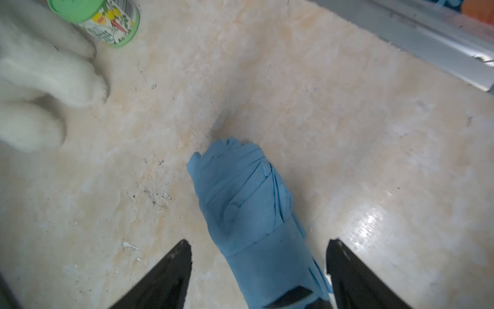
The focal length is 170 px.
[request] Determine how far the end effector tips are from the blue umbrella near x=254, y=214. Answer in centimetres. Answer in JSON.
[reply] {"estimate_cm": 2}
